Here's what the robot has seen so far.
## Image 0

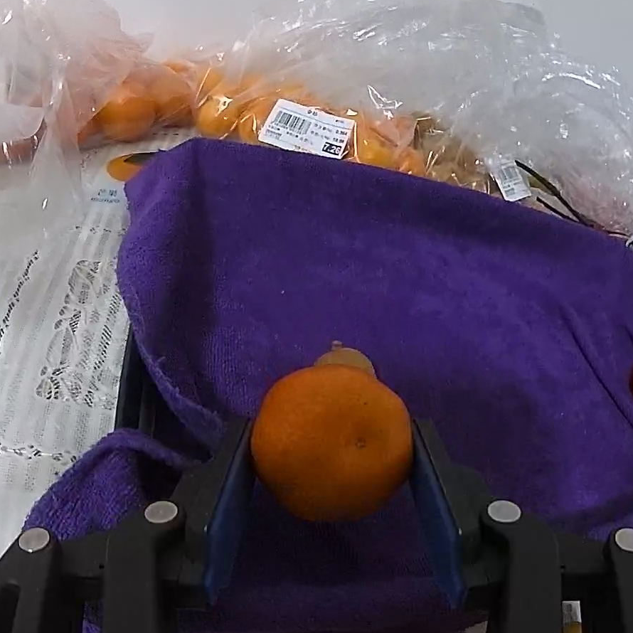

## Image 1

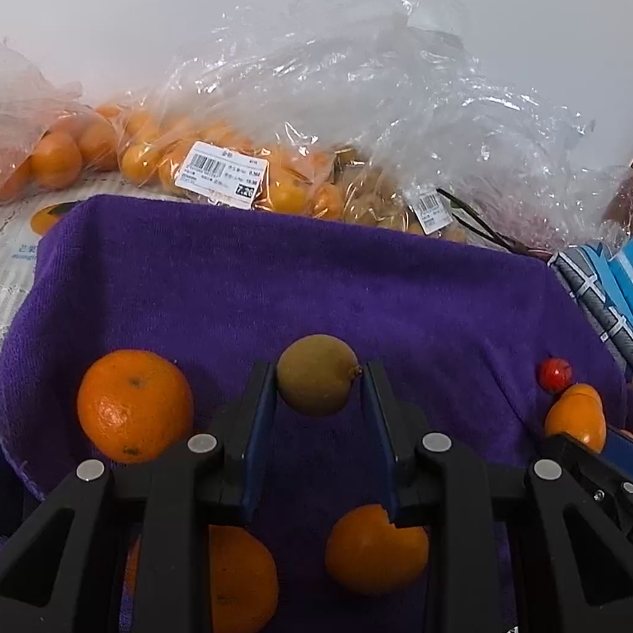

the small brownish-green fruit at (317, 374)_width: 2.4 centimetres
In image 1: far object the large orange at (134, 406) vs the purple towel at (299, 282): the purple towel
